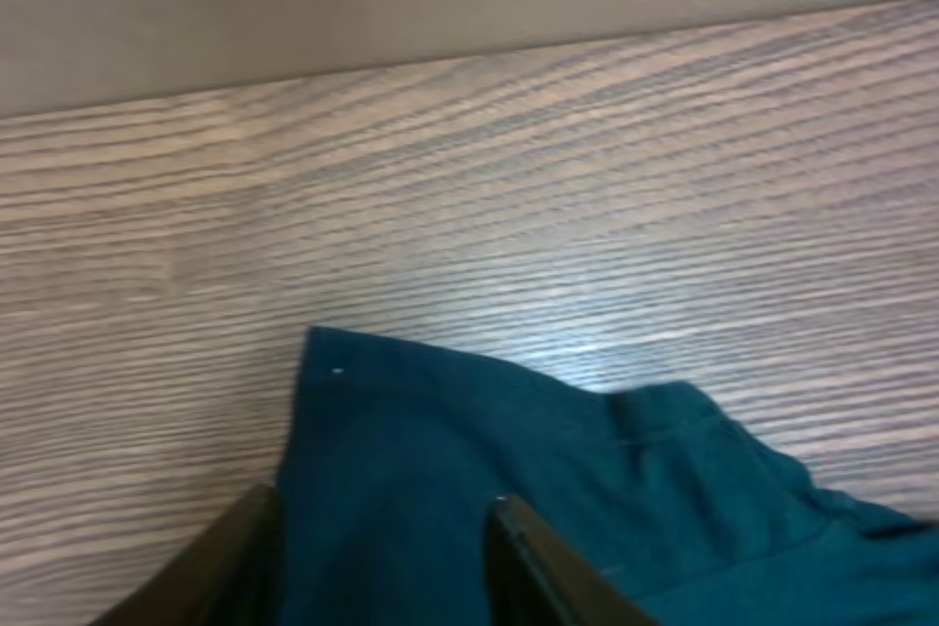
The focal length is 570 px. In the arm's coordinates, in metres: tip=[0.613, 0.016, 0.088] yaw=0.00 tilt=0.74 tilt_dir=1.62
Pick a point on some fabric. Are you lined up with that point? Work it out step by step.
Fabric: pixel (439, 428)
Going straight down, the gripper lands at: (397, 498)
Error right in the image ≈ 0.014 m
Error up in the image ≈ 0.022 m
Image right, in the arm's axes = (cos(yaw), sin(yaw)) = (cos(0.00), sin(0.00)) = (1.000, 0.000)
Image up, in the arm's axes = (-sin(yaw), cos(yaw)) = (0.000, 1.000)
Move = error right × image right + error up × image up = 0.014 × (1.000, 0.000) + 0.022 × (0.000, 1.000) = (0.014, 0.022) m
Goal = tip + move = (0.613, 0.016) + (0.014, 0.022) = (0.627, 0.038) m
Distance to move = √(0.014² + 0.022²) = 0.026 m
Lined up (within 0.02 m)? 0.026 ≥ 0.02, so no
